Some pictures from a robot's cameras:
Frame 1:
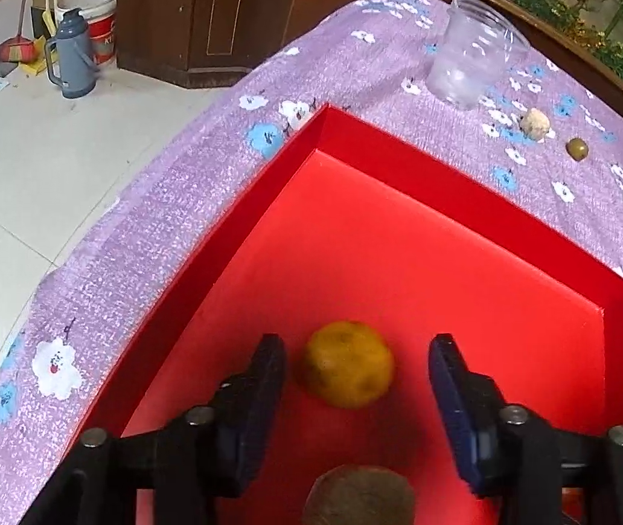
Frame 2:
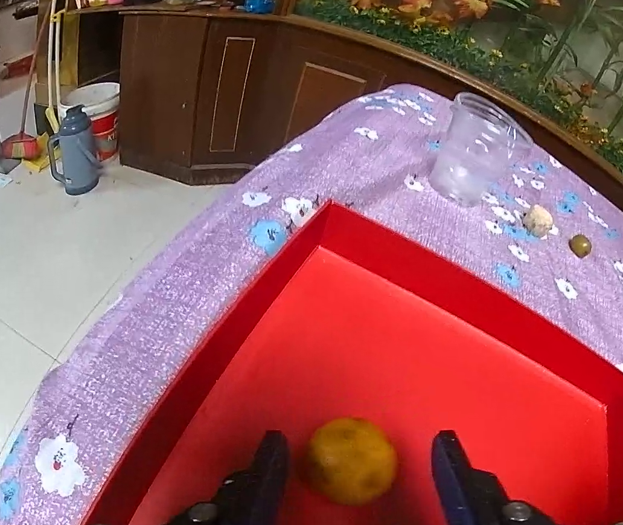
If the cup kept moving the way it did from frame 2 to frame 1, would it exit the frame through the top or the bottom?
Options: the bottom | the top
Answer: the top
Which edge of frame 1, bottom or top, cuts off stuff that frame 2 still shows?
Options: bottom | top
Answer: top
